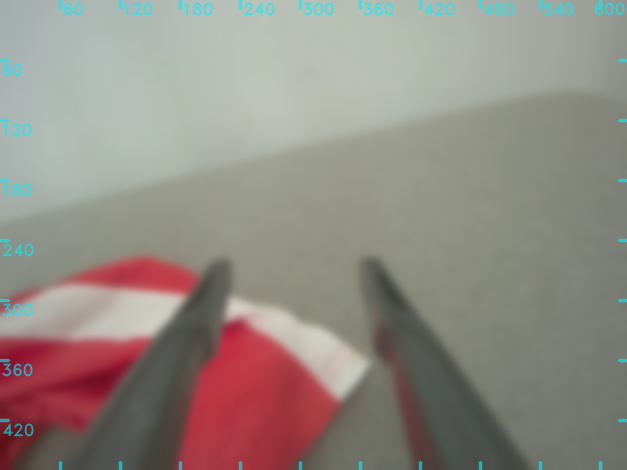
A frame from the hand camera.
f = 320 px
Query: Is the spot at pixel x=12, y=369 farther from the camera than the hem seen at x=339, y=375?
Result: yep
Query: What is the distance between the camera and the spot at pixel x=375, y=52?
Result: around 49.9 centimetres
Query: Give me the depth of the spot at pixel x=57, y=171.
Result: around 61.4 centimetres
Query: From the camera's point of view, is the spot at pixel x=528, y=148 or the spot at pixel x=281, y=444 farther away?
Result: the spot at pixel x=528, y=148
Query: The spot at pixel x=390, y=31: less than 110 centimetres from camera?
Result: yep
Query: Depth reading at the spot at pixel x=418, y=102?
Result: around 54.1 centimetres
